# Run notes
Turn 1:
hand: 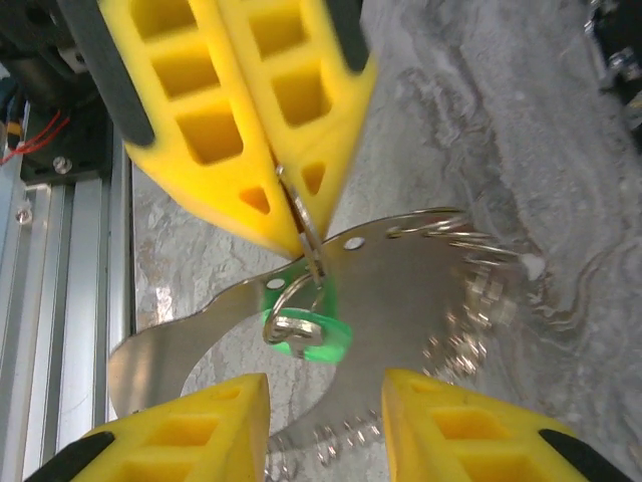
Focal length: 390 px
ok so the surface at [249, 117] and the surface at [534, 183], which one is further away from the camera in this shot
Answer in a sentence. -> Depth comparison of the surface at [249, 117] and the surface at [534, 183]: the farther is the surface at [534, 183].
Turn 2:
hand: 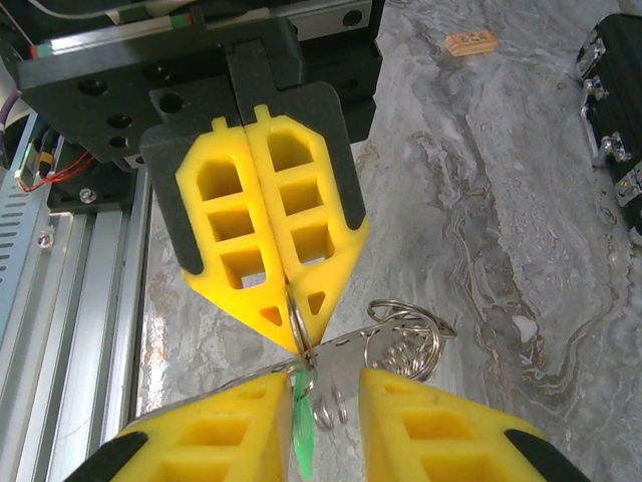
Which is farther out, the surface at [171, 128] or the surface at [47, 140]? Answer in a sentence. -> Of the surface at [171, 128] and the surface at [47, 140], the one sitting further away is the surface at [47, 140].
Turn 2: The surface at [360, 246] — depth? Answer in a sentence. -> The surface at [360, 246] has a depth from the camera of 0.106 metres.
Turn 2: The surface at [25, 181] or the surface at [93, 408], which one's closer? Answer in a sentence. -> Comparing the surface at [93, 408] with the surface at [25, 181], the nearer to the camera is the surface at [93, 408].
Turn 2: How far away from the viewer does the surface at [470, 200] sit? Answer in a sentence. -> The photo places the surface at [470, 200] at a depth of 0.374 metres.
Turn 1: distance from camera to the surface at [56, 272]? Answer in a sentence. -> The distance between the lens and the surface at [56, 272] is 0.289 metres.
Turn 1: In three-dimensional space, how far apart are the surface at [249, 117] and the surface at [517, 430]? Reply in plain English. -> Straight-line distance, the surface at [249, 117] to the surface at [517, 430]: 0.071 metres.
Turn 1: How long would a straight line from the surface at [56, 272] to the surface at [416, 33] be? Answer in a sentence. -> Measured in 3D, the distance from the surface at [56, 272] to the surface at [416, 33] is 0.407 metres.
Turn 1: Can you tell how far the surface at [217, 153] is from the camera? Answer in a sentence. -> The range from the camera to the surface at [217, 153] is 0.082 metres.
